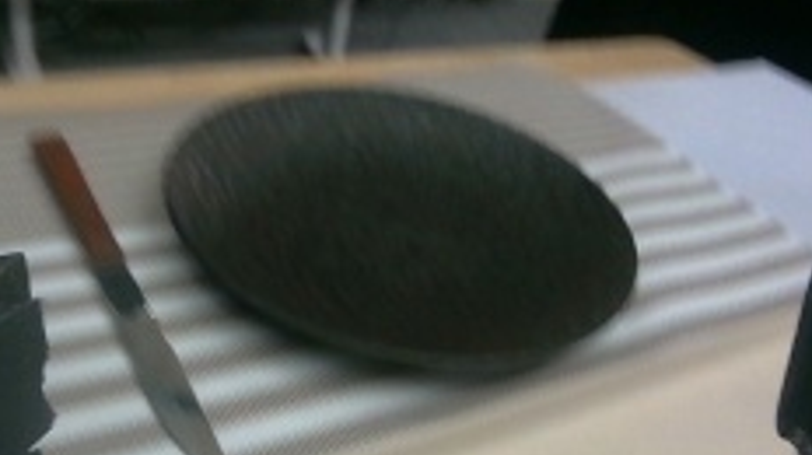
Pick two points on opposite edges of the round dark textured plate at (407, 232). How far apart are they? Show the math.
Physical span: about 20.1 cm
Edges: (165, 169), (630, 285)
Apparent span = sqrt((630 - 165)^2 + (285 - 169)^2) = 479 px
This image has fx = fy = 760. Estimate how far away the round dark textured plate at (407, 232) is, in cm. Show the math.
Distance = focal length * physical span / apparent span = 760 * 20.1 / 479 = 31.9 cm
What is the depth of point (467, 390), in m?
0.281
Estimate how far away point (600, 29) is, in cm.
155.0
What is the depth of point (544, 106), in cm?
49.5
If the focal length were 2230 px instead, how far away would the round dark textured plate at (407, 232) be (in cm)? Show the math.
Distance = focal length * physical span / apparent span = 2230 * 20.1 / 479 = 93.6 cm
